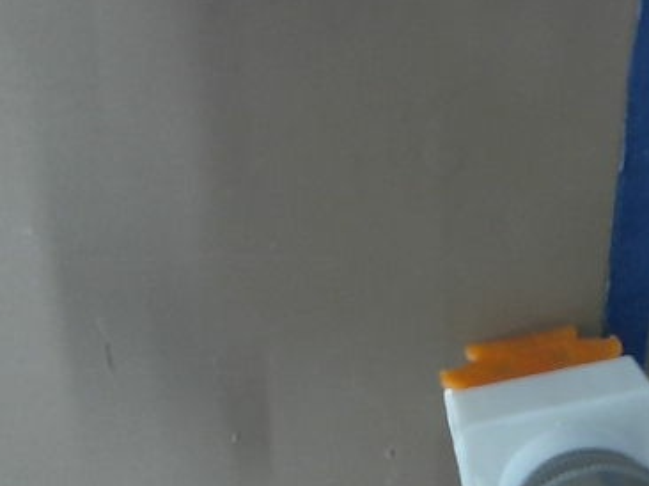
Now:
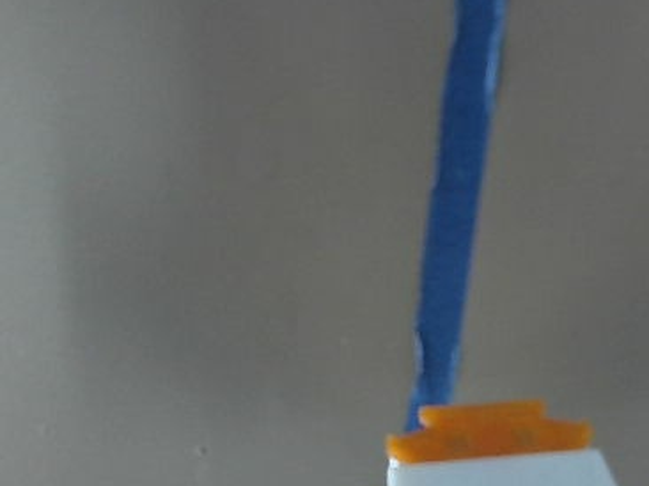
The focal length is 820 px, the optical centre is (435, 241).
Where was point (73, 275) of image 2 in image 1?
[263, 281]
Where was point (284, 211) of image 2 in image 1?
[469, 204]
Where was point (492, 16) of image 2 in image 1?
out of view
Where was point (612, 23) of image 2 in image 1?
out of view
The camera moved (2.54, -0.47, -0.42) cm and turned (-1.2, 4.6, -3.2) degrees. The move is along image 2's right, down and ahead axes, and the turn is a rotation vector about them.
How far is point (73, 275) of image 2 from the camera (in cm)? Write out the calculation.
Same point in image 1: (263, 281)
Lens distortion: small
Without the rotation = (263, 281) rotated by (1.2, -4.6, 3.2) degrees = (192, 253)
Parallax in x = 192 - 73 = 119 px
Pixels from centre = 192 - 435 = -243 px
Depth = (focal length * move right - pixels from centre * move ahead) / parallax = (820 * 2.54 - (-243) * (-0.42)) / 119 = (2082.8 - 102.06) / 119 = 1980.74 / 119 = 16.6 cm
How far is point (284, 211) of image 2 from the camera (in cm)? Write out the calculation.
Same point in image 1: (469, 204)
Lens distortion: small
Without the rotation = (469, 204) rotated by (1.2, -4.6, 3.2) degrees = (406, 187)
Parallax in x = 406 - 284 = 122 px
Pixels from centre = 406 - 435 = -29 px
Depth = (focal length * move right - pixels from centre * move ahead) / parallax = (820 * 2.54 - (-29) * (-0.42)) / 122 = (2082.8 - 12.18) / 122 = 2070.62 / 122 = 17.0 cm
